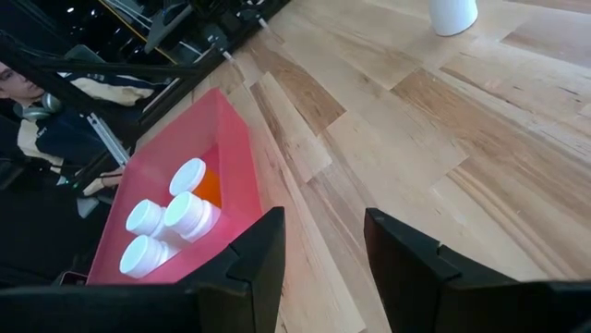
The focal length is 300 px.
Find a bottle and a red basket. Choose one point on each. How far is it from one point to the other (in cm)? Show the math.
Bottle: pixel (191, 215), depth ~ 26.7 cm
Red basket: pixel (206, 134), depth ~ 45.2 cm
Gap in the image plane ~ 10.3 cm
Depth gap = 45.2 - 26.7 = 18.5 cm
Straight-line distance = sqrt(gap in the image plane**2 + depth gap**2) = sqrt(10.3**2 + 18.5**2) = 21.2 cm
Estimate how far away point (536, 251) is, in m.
0.17
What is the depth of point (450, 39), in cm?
30.0
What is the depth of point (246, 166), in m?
0.35
